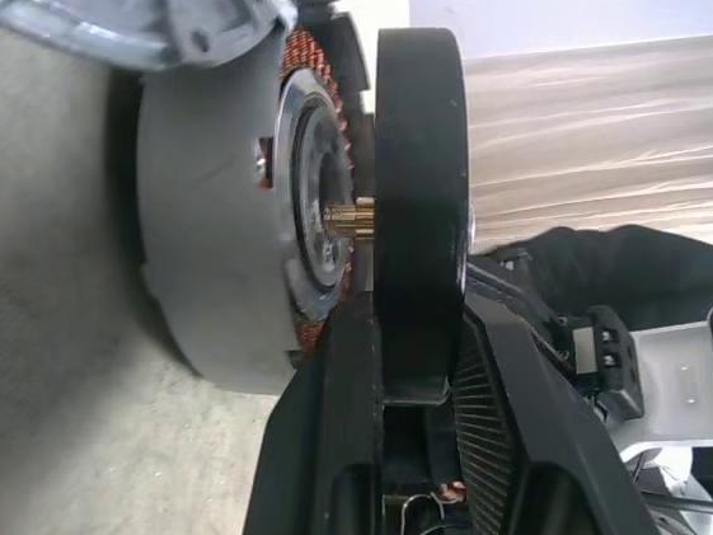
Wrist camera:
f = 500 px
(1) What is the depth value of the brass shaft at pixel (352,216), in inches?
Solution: The depth is 4.1 inches.
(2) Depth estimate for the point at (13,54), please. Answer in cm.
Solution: Depth: 7.6 centimetres.
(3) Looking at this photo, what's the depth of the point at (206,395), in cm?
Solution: Around 12.9 centimetres.
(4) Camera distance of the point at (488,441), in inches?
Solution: The camera is 2.6 inches from the point at (488,441).
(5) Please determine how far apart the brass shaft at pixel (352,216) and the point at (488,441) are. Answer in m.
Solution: That's roughly 0.053 metres.
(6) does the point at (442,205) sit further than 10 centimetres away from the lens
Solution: No
